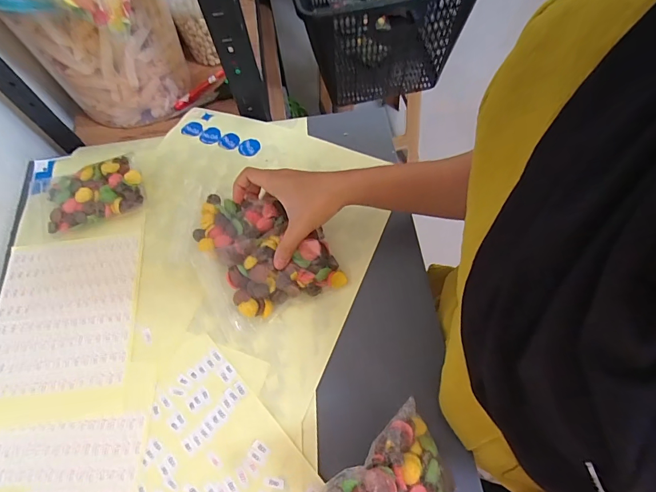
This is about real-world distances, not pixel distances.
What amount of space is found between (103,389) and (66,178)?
10.53 inches

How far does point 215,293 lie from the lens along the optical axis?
40.7cm

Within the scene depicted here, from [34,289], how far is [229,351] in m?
0.252

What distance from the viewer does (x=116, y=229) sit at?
457mm

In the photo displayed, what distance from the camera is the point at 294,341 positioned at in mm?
383

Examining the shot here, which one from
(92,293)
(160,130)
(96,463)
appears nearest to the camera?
(96,463)

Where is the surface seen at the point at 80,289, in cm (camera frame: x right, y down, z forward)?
(-28.6, 5.2, 43.3)

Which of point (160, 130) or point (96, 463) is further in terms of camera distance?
point (160, 130)

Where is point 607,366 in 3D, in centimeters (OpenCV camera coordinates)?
(12.8, 5.5, 16.3)

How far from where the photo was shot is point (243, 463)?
1.111 feet

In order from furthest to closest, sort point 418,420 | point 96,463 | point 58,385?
point 58,385 → point 96,463 → point 418,420

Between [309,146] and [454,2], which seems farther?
[454,2]

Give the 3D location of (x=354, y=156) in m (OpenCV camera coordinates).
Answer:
(0.035, -0.116, 0.492)

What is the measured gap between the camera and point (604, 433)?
163 mm

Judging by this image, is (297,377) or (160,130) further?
(160,130)

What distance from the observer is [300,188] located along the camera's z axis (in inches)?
14.32

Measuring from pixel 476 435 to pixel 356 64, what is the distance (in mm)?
1104

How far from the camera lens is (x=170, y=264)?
1.394 feet

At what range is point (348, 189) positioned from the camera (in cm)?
36.4

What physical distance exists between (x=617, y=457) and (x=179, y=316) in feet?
1.259

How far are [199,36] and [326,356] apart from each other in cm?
53.4

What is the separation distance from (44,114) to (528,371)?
0.621 metres

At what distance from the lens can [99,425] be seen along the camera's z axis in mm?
363
